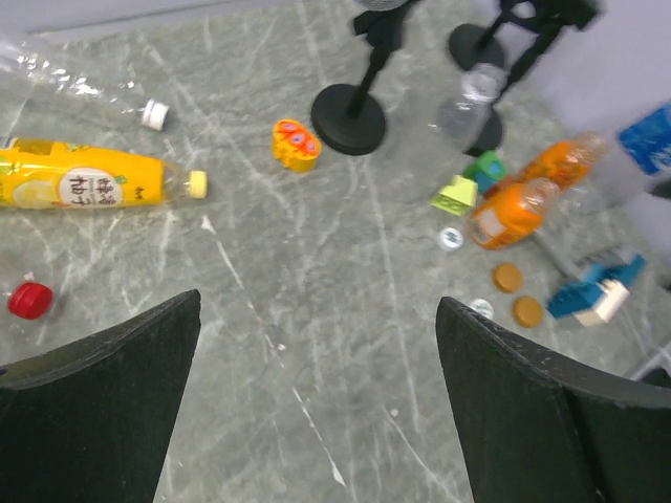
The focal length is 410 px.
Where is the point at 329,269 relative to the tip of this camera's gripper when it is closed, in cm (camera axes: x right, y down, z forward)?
(0.1, 0.1, 33.5)

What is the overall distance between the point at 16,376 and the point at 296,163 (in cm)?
44.8

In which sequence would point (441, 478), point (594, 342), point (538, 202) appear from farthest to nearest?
point (594, 342)
point (538, 202)
point (441, 478)

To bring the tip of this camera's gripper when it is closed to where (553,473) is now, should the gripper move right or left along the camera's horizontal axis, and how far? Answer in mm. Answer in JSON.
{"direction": "right", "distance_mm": 43}

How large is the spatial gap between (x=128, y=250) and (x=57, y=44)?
282mm

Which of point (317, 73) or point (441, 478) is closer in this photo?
point (441, 478)

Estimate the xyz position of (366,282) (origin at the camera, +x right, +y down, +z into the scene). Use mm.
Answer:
(38, 34, 491)

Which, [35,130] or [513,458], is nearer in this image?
[513,458]

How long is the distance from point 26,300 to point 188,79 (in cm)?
32.4

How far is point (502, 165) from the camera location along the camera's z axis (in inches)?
22.28

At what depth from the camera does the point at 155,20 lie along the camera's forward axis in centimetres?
54.0

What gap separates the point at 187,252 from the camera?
17.58 inches

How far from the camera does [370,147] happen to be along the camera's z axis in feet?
1.80

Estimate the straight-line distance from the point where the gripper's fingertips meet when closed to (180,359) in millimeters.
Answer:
50

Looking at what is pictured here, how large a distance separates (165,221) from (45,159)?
0.12m

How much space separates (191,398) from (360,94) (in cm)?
39.8

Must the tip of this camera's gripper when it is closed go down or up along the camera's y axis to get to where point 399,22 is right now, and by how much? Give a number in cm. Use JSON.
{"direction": "up", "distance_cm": 22.8}

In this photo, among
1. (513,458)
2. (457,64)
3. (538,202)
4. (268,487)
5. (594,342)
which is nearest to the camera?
(513,458)

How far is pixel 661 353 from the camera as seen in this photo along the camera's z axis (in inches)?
22.61

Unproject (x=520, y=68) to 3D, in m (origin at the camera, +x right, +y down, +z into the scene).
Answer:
(0.235, -0.234, 0.512)

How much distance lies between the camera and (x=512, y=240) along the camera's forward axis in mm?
525

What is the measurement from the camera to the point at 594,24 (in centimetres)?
62.3

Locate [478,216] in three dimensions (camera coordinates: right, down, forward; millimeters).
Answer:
(188, -49, 533)

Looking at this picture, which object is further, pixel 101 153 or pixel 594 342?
pixel 594 342

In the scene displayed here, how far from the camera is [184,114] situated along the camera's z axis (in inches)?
19.81

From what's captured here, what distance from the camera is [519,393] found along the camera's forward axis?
0.08 metres

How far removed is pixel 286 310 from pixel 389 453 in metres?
0.19
